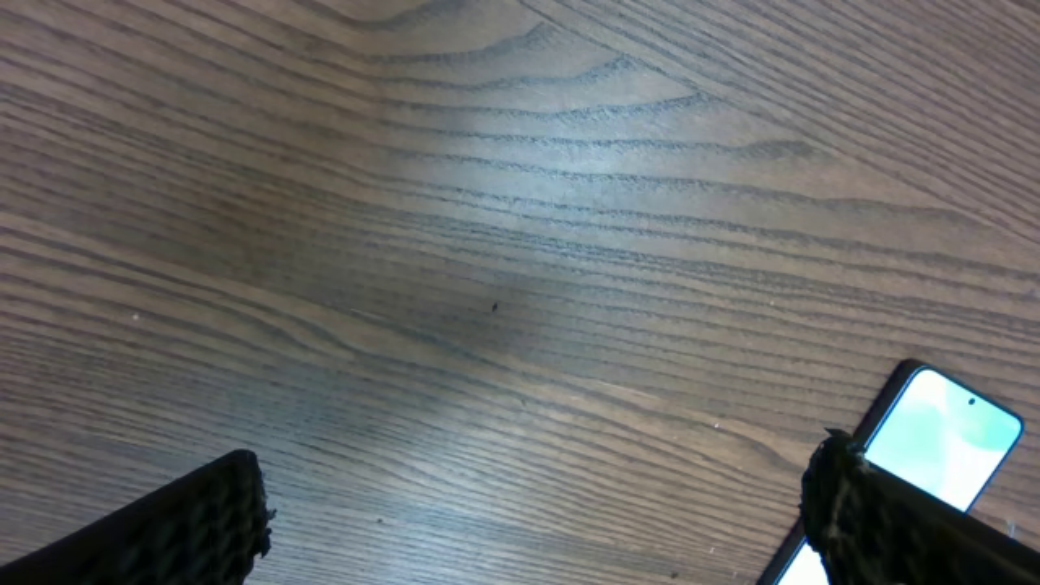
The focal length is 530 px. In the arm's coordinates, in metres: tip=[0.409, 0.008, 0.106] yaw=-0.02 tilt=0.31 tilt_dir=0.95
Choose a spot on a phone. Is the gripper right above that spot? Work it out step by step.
Phone: at (941, 431)
Going straight down, the gripper lands at: (469, 323)
Gap right in the picture ≈ 0.217 m
Gap up in the picture ≈ -0.059 m
Picture right, in the arm's axes = (cos(yaw), sin(yaw)) = (cos(-0.02), sin(-0.02)) = (1.000, -0.020)
Picture up, in the arm's axes = (-sin(yaw), cos(yaw)) = (0.020, 1.000)
Move = gap right * picture right + gap up * picture up = 0.217 * (1.000, -0.020) + (-0.059) * (0.020, 1.000) = (0.216, -0.063) m
New position = tip + move = (0.409, 0.008) + (0.216, -0.063) = (0.625, -0.055) m
Length of the move = sqrt(0.216^2 + (-0.063)^2) = 0.225 m
Lined up (within 0.02 m)? 0.225 >= 0.02, so no
